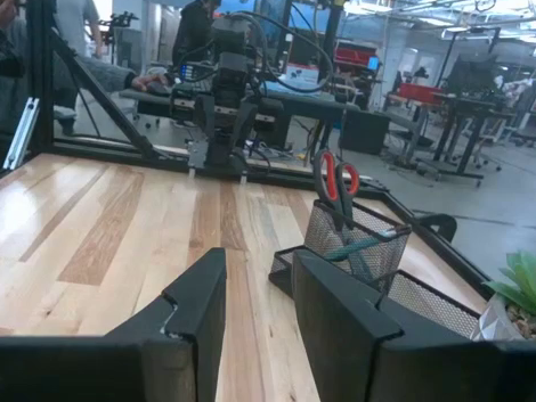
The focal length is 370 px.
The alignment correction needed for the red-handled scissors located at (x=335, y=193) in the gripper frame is 11.8 cm to the right and 8.9 cm down.
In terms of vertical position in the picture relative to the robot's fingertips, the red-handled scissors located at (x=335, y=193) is further up.
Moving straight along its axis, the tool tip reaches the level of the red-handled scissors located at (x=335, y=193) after 30.8 cm.
